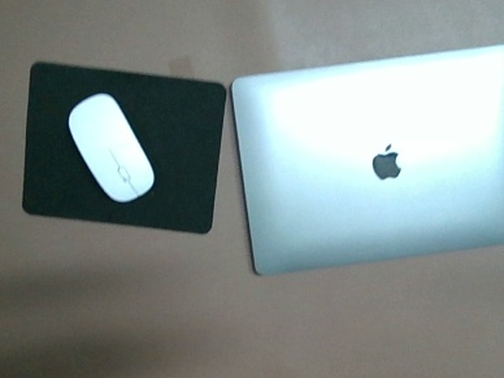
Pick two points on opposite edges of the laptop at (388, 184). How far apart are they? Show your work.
Physical span ≈ 20.9 cm
Opposite edges: (373, 61), (397, 256)
Span in pixels = √((397 − 373)² + (256 − 61)²) = 196 px
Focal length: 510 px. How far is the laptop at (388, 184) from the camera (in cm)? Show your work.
Depth = focal length × physical span / span in pixels = 510 × 20.9 / 196 = 54.4 cm
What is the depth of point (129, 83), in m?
0.526
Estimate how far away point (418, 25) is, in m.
0.523
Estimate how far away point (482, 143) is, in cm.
53.7
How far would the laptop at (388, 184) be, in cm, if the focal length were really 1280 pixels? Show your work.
Depth = focal length × physical span / span in pixels = 1280 × 20.9 / 196 = 136.5 cm
